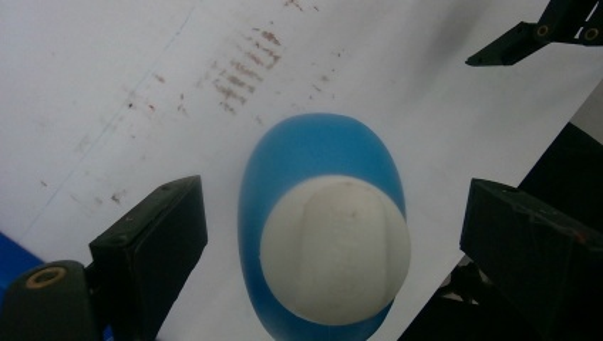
Question: which one closer to camera, the surface at (151, 262) or the surface at (148, 172)?
Answer: Pretty sure it's the surface at (151, 262).

Question: I'd like to know the distance between the surface at (97, 33) and the surface at (151, 262). I need it in mm.
Answer: approx 253 mm

Question: Let me know the depth of the surface at (97, 33). I need it in mm.
Answer: About 243 mm.

